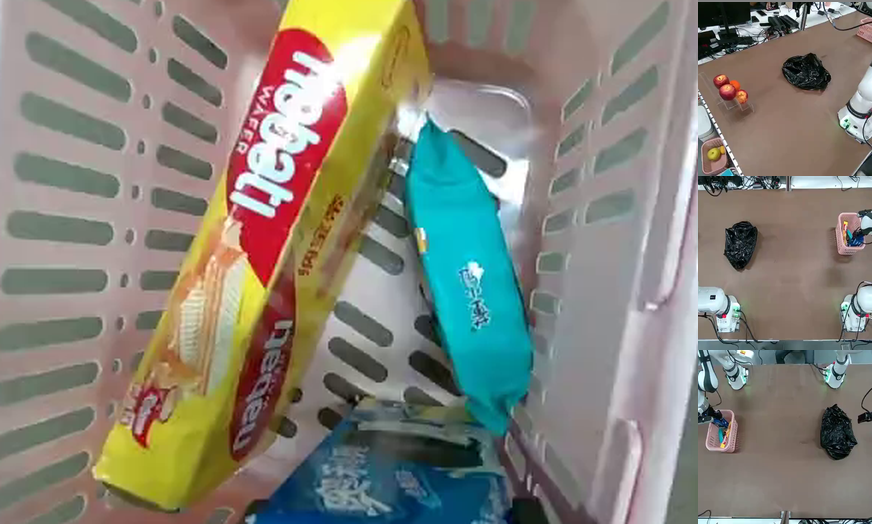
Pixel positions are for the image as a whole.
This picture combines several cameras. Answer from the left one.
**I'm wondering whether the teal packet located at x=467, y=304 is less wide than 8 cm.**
Yes

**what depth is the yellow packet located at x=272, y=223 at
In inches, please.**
8 in

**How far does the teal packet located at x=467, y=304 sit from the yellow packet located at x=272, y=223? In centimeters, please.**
9 cm

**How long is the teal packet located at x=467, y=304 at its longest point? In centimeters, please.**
13 cm

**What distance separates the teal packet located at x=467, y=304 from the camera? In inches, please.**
10 in

